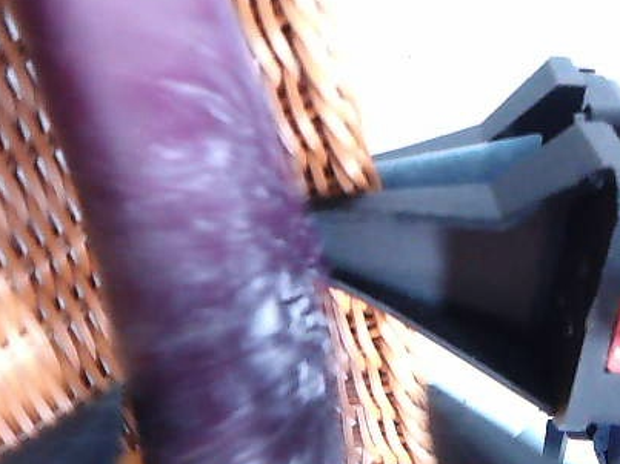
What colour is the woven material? The woven material is orange-brown.
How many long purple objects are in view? Just one
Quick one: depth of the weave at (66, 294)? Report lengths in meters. 0.192
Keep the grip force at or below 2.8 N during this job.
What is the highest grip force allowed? 2.8 N
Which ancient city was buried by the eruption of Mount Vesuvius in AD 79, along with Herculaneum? Pompeii
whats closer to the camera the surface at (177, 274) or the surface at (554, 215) surface at (177, 274)
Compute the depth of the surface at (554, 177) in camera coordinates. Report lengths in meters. 0.139
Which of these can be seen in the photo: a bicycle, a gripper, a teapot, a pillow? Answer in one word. Gripper
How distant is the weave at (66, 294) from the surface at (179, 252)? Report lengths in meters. 0.094
